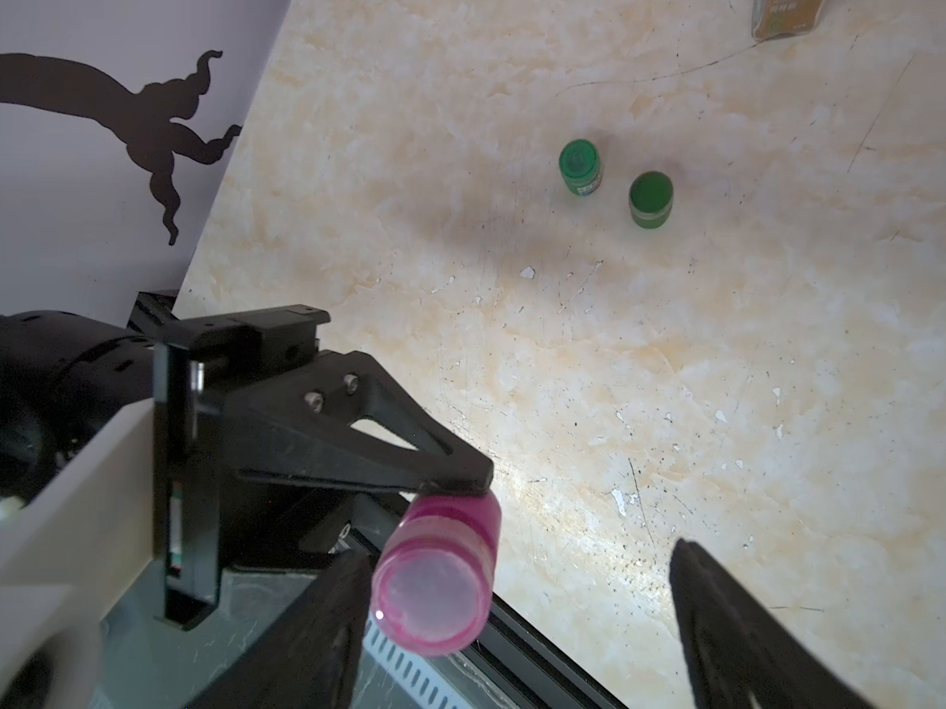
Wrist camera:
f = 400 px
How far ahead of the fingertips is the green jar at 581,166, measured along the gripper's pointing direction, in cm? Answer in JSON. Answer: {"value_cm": 29}
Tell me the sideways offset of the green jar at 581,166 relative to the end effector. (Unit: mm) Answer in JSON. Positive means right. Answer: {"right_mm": 49}
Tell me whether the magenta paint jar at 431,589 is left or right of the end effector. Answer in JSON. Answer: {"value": "left"}
